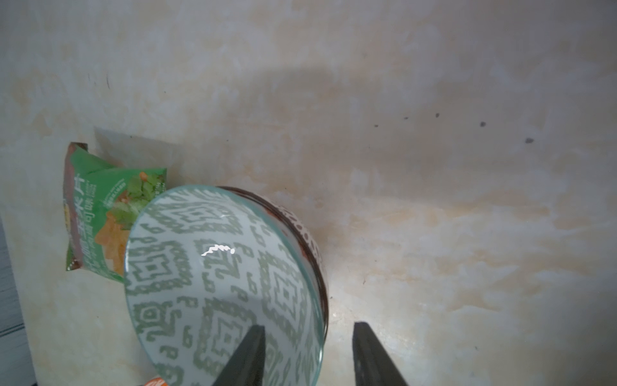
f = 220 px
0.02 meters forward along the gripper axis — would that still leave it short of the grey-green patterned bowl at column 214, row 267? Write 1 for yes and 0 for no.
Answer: 1
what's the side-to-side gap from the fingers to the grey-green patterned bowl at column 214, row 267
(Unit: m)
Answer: Maybe 0.06 meters left.
